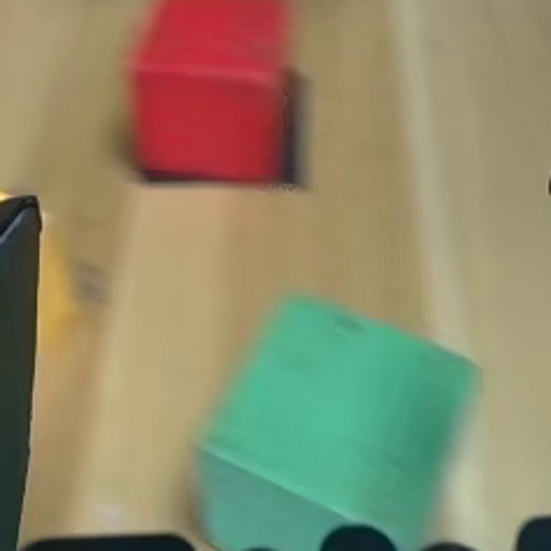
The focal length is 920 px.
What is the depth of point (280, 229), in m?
0.26
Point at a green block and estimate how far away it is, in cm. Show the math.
Position in the image: (333, 431)
Opposite edges: (219, 407), (438, 483)
Size in pixels = √((438 − 219)² + (483 − 407)²) = 232 px
Physical size ≈ 4.1 cm
Distance = focal length × physical size / size in pixels = 920 × 4.1 / 232 = 16.3 cm
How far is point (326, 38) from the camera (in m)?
0.32
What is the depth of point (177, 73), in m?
0.24
